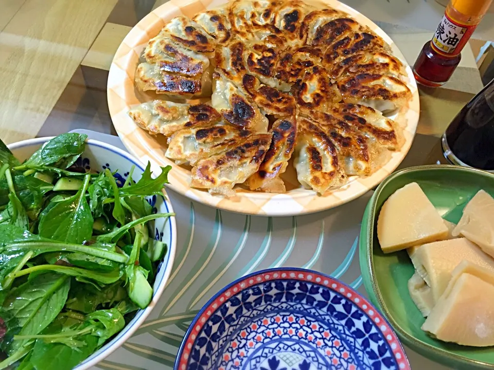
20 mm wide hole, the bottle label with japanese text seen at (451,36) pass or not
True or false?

false

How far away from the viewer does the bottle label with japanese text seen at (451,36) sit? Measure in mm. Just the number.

509

